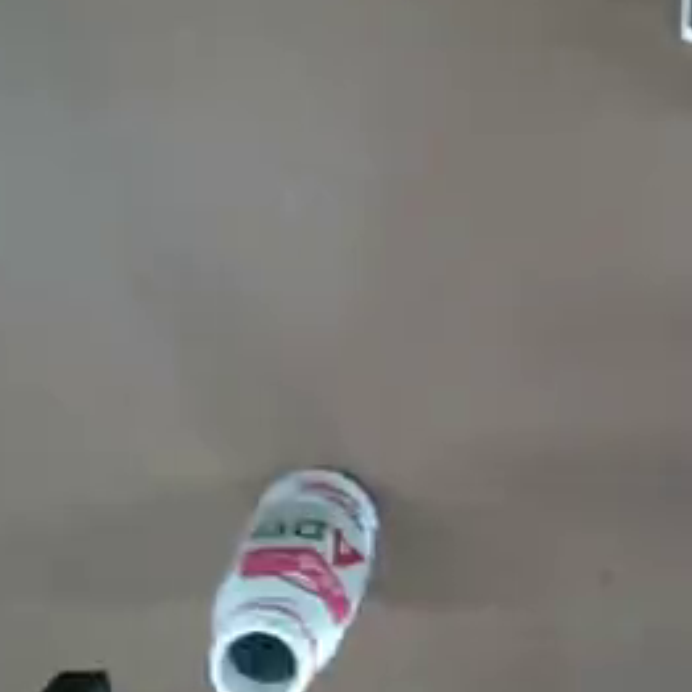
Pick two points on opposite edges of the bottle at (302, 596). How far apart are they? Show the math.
Actual size ≈ 5.8 cm
Endpoints: (231, 564), (354, 620)
Size in pixels = √((354 − 231)² + (620 − 564)²) = 135 px
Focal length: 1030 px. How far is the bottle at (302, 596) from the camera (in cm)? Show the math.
Distance from the camera = focal length × actual size ÷ size in pixels = 1030 × 5.8 ÷ 135 = 44.3 cm
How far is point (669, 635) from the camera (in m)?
0.592
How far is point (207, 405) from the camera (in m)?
0.566
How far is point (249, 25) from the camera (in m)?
0.542
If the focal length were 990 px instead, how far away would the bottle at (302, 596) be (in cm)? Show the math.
Distance from the camera = focal length × actual size ÷ size in pixels = 990 × 5.8 ÷ 135 = 42.5 cm
